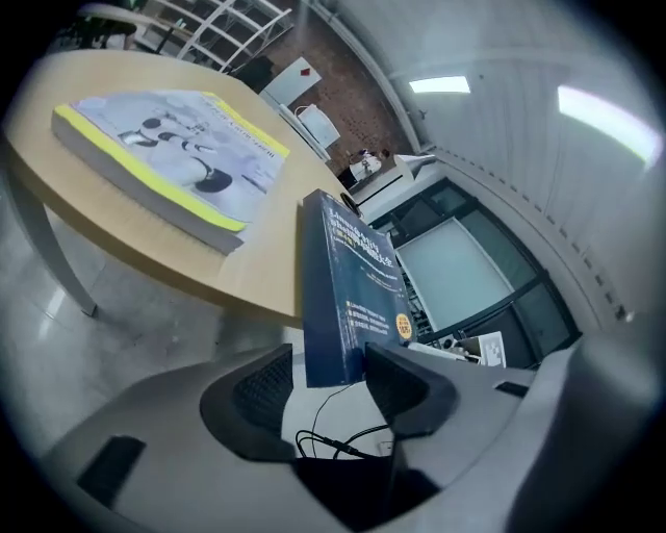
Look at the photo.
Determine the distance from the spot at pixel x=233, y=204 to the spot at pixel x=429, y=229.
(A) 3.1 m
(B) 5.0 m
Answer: A
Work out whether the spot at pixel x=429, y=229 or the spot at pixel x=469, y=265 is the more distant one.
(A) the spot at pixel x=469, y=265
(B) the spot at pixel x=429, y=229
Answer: B
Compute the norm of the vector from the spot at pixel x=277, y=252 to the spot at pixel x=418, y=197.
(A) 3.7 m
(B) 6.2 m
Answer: A
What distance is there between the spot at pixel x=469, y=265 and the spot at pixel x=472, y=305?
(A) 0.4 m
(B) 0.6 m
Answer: B
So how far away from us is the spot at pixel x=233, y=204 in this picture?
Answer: 0.1 m
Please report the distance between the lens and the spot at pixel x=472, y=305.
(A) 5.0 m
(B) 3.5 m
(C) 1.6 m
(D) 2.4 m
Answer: C
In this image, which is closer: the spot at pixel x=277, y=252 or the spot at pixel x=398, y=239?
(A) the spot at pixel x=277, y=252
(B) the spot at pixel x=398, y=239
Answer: A
